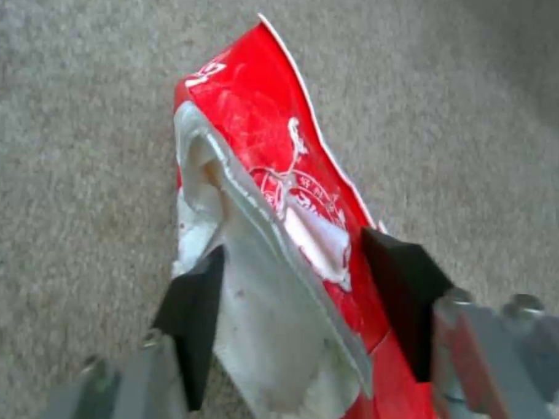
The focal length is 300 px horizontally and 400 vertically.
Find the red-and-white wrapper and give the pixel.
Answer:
(276, 235)

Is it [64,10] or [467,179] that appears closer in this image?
[64,10]

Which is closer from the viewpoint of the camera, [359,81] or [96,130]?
[96,130]

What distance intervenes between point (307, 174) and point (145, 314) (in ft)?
0.233

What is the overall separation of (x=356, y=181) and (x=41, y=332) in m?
0.139

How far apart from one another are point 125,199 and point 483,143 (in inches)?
8.58

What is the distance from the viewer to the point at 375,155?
16.6cm

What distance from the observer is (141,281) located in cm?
11.2

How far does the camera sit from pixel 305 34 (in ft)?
0.541

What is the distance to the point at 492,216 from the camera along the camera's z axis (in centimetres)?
19.2

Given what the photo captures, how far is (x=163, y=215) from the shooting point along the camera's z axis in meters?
0.119

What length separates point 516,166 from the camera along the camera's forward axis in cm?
21.2

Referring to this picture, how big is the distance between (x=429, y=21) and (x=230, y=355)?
0.208 m

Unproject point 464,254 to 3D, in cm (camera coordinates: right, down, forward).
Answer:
(10.8, 2.0, 17.6)

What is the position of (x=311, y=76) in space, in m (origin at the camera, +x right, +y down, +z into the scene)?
(0.017, -0.053, 0.160)

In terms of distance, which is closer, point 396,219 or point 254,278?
point 254,278

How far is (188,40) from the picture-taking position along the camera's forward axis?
138 millimetres

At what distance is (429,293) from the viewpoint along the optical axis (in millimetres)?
79
